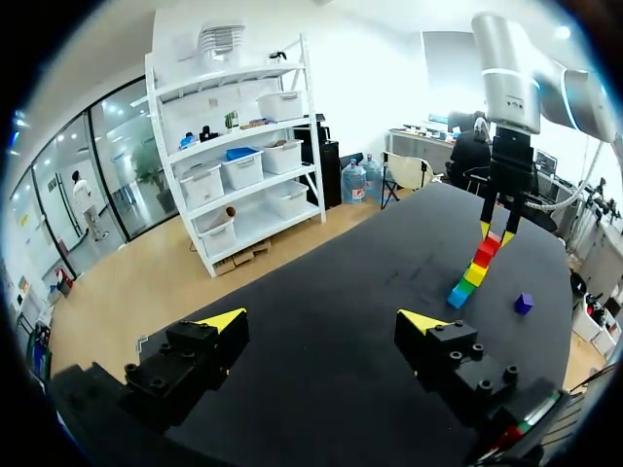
Operator: How far off is pixel column 223, row 110 from whoever took this picture?
Robot: 1.3 metres.
Operator: Which one is deeper in the image, pixel column 195, row 264 or pixel column 269, row 111?
Robot: Pixel column 195, row 264.
Operator: So how far away from us is pixel column 293, row 88 in this picture?
Robot: 1.3 metres.
Operator: Which has the larger distance to the camera, pixel column 458, row 94 or pixel column 194, row 225?
Robot: Pixel column 458, row 94.
Operator: Estimate how far pixel column 458, row 94 lies from pixel column 195, row 264 in the physical scene.
Robot: 4.1 metres.
Operator: Depth reading at pixel column 341, row 143?
Robot: 2.2 metres.
